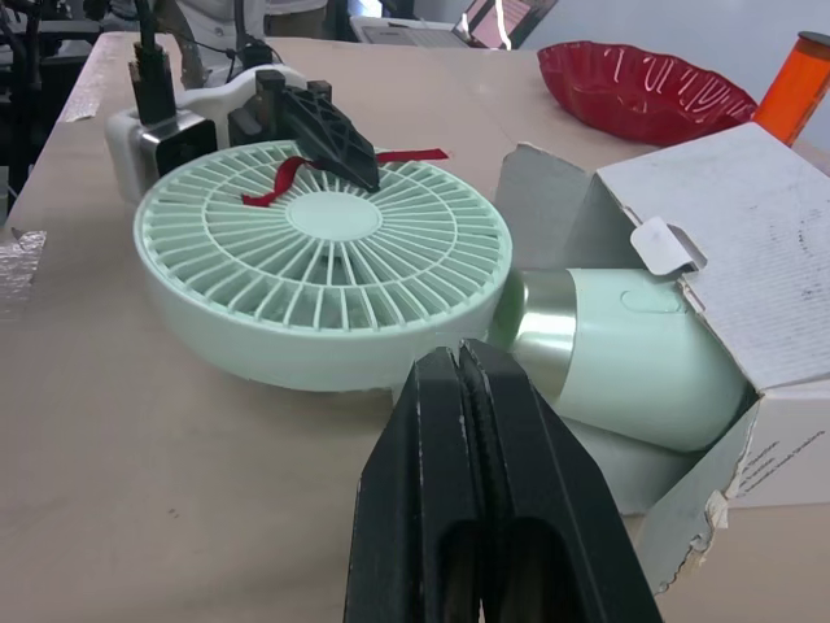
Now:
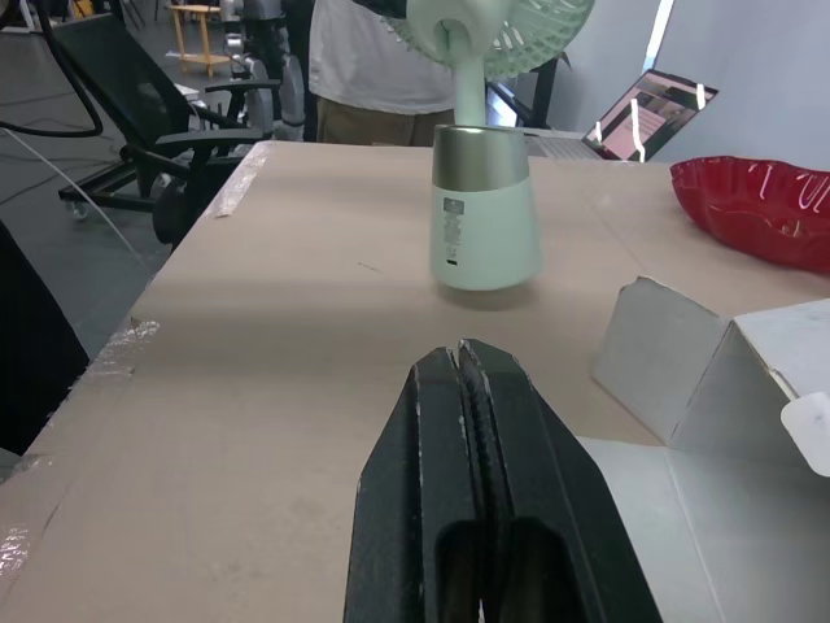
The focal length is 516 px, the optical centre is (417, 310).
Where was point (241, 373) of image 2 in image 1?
hidden
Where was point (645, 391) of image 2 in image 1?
[529, 247]
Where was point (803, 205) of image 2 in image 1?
[648, 87]
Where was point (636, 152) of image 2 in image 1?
[502, 44]
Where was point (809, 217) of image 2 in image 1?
[654, 98]
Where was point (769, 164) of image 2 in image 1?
[621, 48]
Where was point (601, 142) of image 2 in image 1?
[469, 34]
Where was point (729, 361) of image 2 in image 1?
[594, 209]
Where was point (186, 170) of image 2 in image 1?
[8, 75]
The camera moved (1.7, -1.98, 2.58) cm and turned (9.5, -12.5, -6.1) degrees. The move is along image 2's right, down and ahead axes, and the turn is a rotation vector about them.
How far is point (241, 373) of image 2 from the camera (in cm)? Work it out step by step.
In image 1: hidden, so can't triangulate
Estimated depth ≈ 29.4 cm
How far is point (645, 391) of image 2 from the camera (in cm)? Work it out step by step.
In image 1: (529, 247)
Lens distortion: small
With the camera's turn undone = (529, 247) rotated by (-9.5, 12.5, 6.1) degrees = (656, 351)
Disparity in y = 351 − 391 = -40 px
Pixels from centre = 351 − 310 = 41 px
Depth = (focal length × move down − pixels from centre × move ahead) ÷ disparity = (516 × (-1.98) − 41 × 2.58) ÷ (-40) = (-1021.68 − 105.78) ÷ (-40) = -1127.46 ÷ (-40) = 28.2 cm
